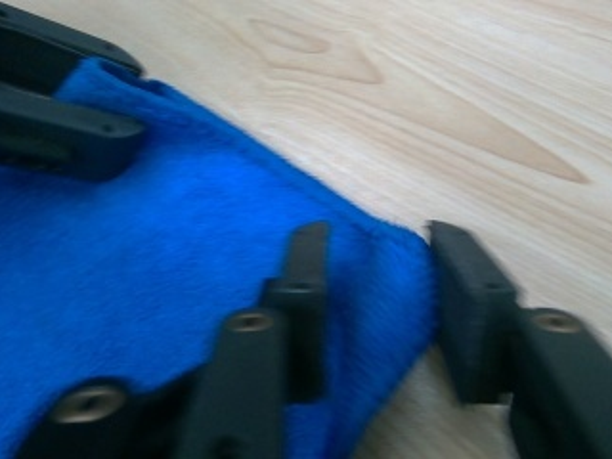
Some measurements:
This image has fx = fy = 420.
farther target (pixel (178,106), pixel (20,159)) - Pixel (178,106)
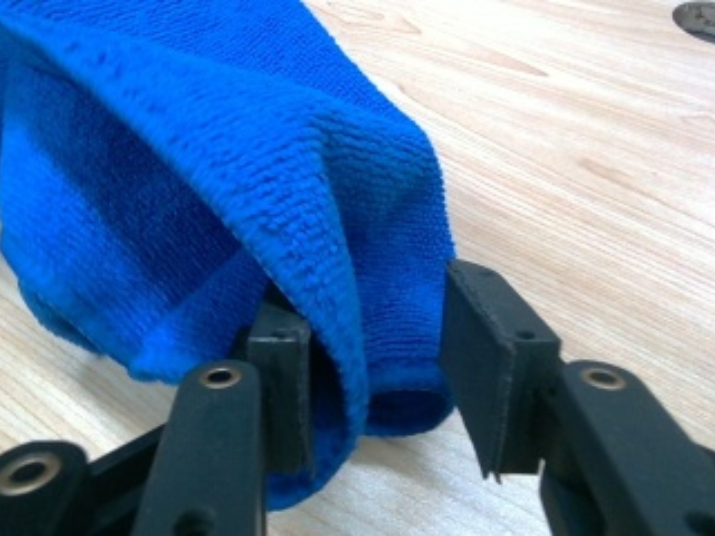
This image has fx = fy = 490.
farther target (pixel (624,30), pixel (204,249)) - Pixel (624,30)
